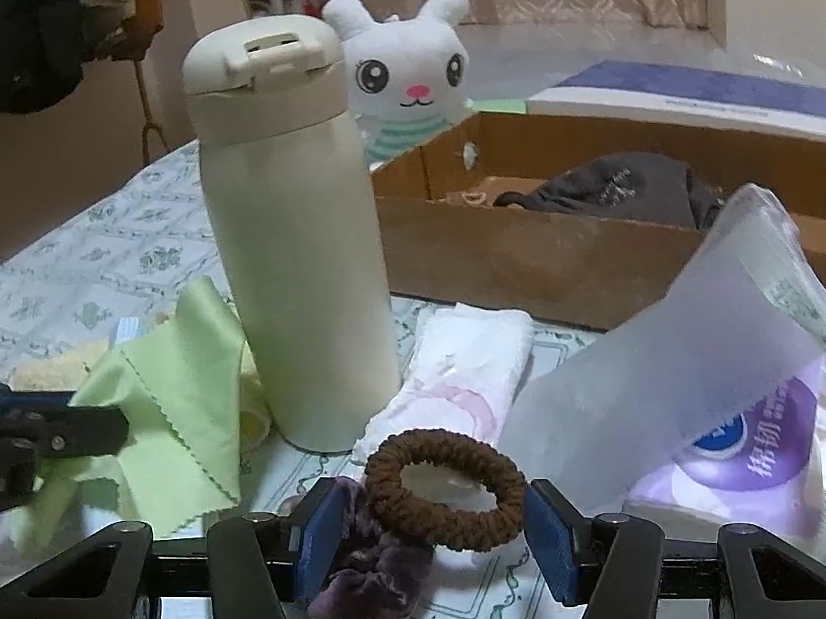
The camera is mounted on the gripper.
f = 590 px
Pulling the purple tissue pack seen at (787, 461) toward the side edge of the photo it's farthest from: right or left?
=> left
Which direction, right or left in the image, do you nudge the purple tissue pack seen at (787, 461) to move it nearer the tall cream bottle seen at (300, 241)?
=> left
